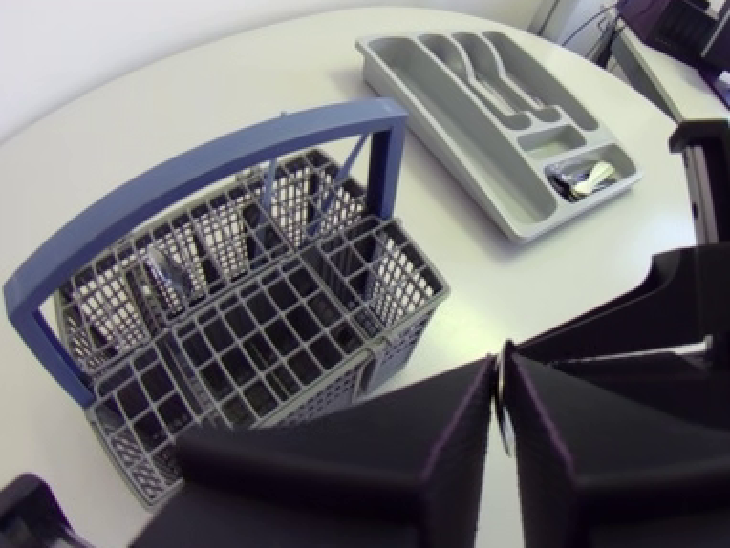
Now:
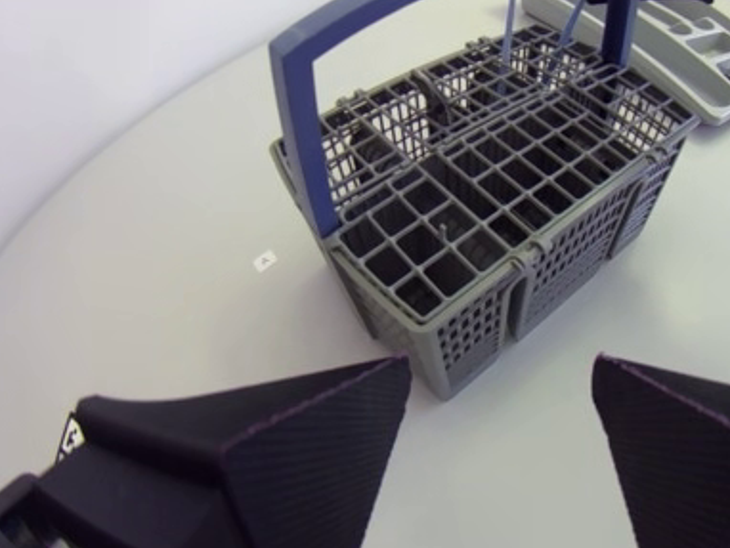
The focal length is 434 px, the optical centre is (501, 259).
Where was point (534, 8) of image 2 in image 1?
[372, 80]
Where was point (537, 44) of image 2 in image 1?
[315, 176]
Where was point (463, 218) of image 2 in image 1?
[184, 411]
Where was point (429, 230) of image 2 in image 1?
[157, 418]
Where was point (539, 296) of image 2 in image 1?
hidden
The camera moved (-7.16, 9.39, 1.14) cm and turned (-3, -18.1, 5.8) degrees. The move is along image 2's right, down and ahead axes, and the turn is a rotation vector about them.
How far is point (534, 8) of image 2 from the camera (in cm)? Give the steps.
Same point in image 1: (372, 80)
Lens distortion: too large to triangulate
Estimated depth ≈ 52.9 cm
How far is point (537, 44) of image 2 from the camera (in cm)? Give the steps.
Same point in image 1: (315, 176)
Lens distortion: too large to triangulate
Estimated depth ≈ 28.0 cm
